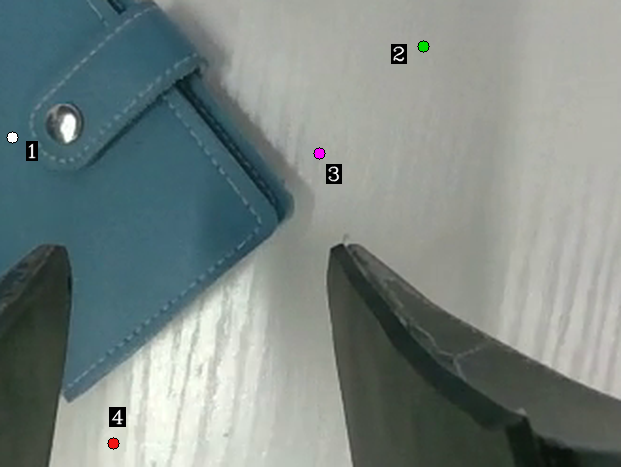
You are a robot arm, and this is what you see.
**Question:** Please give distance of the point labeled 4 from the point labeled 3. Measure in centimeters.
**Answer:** 9.4

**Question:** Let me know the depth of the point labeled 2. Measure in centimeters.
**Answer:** 19.5

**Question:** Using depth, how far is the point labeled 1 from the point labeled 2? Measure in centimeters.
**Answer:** 10.6

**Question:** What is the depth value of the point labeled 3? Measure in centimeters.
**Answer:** 20.1

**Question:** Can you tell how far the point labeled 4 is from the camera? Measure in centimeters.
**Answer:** 21.7

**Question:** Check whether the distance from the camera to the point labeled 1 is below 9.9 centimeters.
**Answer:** no

